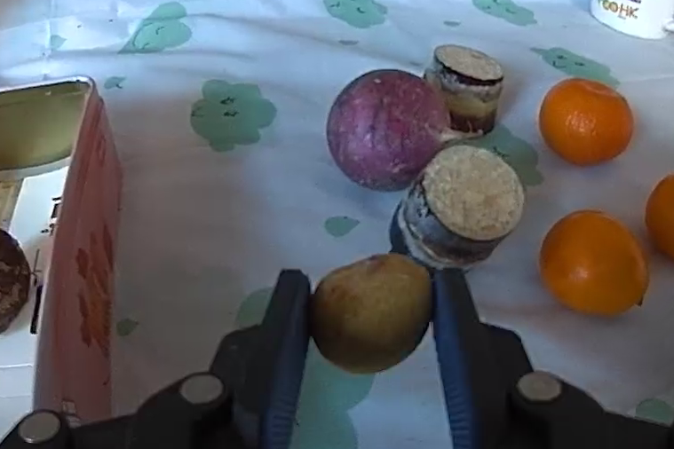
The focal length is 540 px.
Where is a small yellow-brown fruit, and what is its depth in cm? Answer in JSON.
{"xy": [368, 316], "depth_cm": 10.7}
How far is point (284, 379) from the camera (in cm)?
8.5
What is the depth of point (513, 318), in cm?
17.6
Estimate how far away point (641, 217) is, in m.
0.219
